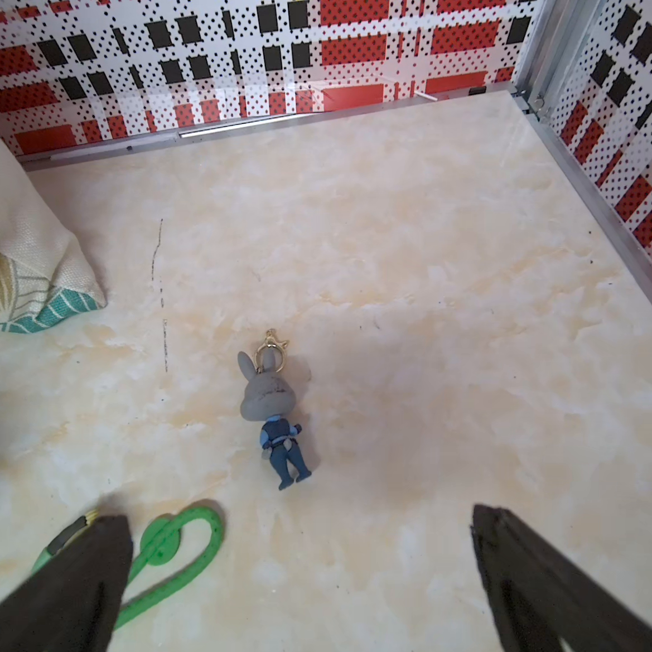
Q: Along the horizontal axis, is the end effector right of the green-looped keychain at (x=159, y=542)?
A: Yes.
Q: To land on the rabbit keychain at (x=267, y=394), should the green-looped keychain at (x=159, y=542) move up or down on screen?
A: up
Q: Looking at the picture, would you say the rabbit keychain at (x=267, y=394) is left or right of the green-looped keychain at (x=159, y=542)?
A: right
